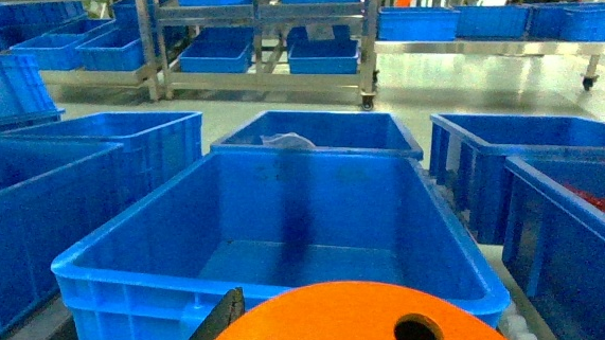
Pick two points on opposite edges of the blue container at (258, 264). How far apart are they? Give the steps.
Real size ~ 35.9 cm
Edge pixels: (73, 317), (450, 211)
Size in the image = sqrt((450 - 73)**2 + (317 - 211)**2) = 392 px
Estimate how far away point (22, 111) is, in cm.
109.9
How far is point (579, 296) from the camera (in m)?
0.46
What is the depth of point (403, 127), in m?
0.88
